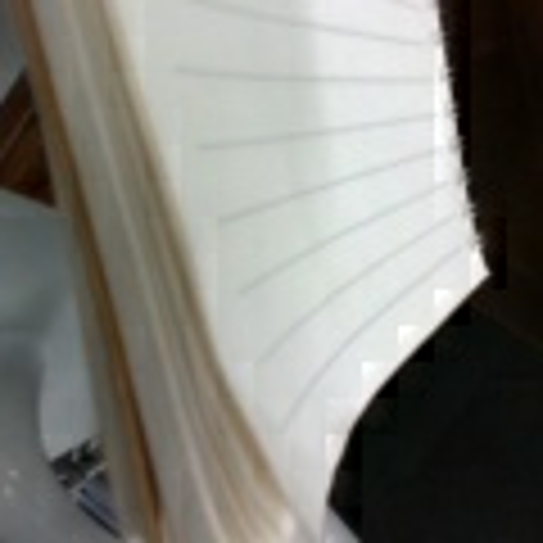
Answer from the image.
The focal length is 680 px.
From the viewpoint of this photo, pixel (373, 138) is 12 centimetres away.
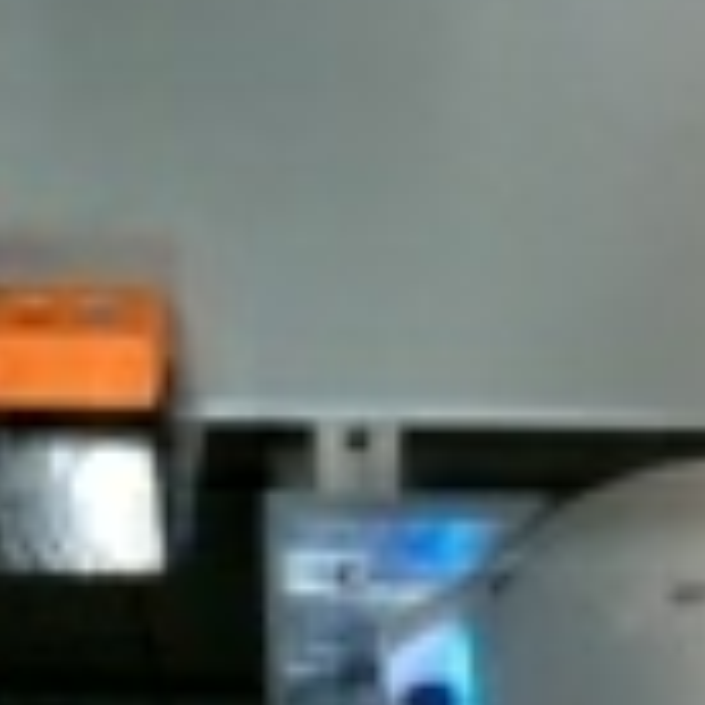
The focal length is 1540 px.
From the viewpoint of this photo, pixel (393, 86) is 24 centimetres away.
